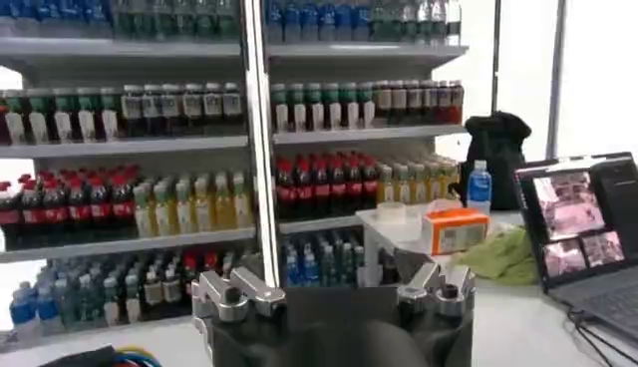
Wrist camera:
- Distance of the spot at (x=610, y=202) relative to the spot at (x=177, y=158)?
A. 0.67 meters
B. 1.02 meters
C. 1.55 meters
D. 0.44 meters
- C
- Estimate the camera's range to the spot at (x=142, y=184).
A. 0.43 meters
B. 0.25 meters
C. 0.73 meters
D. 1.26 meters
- D
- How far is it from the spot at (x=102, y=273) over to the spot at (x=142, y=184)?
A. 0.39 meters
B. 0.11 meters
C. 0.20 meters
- A
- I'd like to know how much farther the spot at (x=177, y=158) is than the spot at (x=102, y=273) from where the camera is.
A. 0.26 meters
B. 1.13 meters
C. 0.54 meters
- A
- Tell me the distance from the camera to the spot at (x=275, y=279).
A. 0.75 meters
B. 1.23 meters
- B
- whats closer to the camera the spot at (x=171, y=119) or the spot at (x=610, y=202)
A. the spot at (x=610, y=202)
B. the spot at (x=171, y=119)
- A
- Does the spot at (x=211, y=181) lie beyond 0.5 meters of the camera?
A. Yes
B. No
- A
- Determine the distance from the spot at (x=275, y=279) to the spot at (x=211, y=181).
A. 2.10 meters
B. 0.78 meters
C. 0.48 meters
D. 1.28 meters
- C
